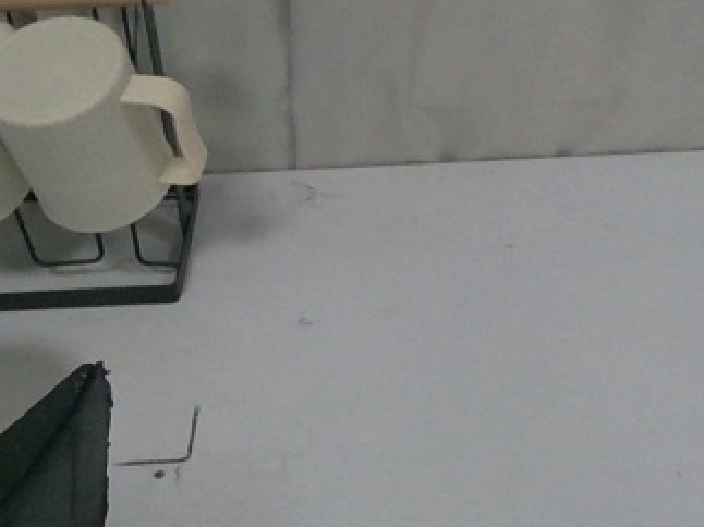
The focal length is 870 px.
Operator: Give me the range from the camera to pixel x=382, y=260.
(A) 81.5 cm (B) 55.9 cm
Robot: B
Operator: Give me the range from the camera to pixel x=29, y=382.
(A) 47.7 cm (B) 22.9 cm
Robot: A
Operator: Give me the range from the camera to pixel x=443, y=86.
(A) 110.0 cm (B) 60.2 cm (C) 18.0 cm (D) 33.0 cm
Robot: B
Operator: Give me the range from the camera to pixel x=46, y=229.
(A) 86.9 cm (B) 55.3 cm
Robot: B
